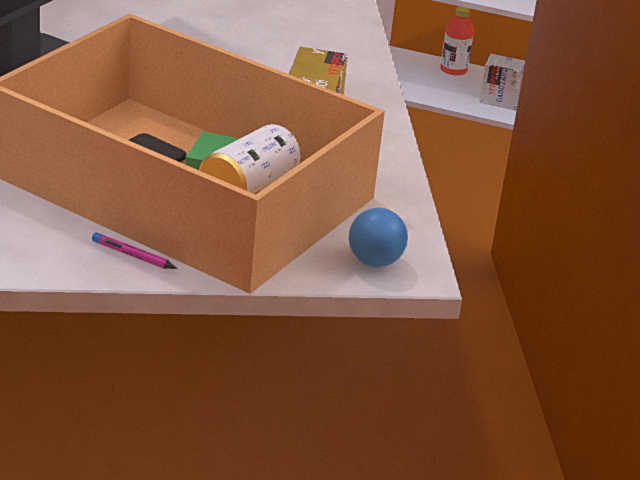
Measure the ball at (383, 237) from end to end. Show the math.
Actual size ≈ 6.5 cm
Opposite edges: (348, 237), (407, 237)
Size in pixels = 407 - 348 = 59 px
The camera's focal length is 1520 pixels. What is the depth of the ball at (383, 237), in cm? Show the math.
Distance = focal length * actual size / size in pixels = 1520 * 6.5 / 59 = 167.5 cm
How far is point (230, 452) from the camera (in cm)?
239.2
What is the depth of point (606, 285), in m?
2.220
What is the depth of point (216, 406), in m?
2.482
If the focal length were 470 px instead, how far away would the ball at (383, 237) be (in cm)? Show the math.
Distance = focal length * actual size / size in pixels = 470 * 6.5 / 59 = 51.8 cm
